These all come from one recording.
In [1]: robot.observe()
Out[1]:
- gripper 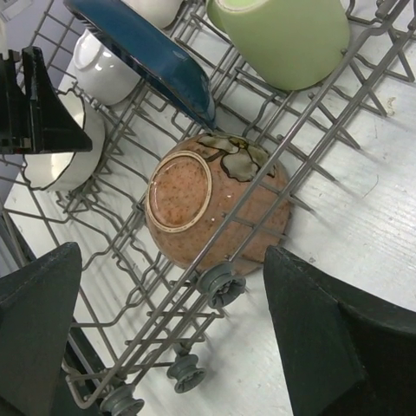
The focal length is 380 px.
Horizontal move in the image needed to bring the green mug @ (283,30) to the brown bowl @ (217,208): left.
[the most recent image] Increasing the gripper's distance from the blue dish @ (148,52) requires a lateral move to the right.
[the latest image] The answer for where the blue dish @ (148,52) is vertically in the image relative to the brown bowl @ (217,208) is up.
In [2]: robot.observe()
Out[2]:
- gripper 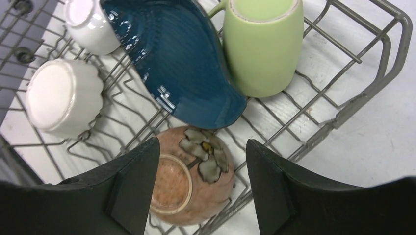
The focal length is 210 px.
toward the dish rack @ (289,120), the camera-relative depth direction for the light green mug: farther
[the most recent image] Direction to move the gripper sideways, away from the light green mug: left.
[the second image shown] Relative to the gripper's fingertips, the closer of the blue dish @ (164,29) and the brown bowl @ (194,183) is the brown bowl.
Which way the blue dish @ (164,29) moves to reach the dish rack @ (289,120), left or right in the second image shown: right.
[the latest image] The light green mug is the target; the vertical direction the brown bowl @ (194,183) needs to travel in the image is up.
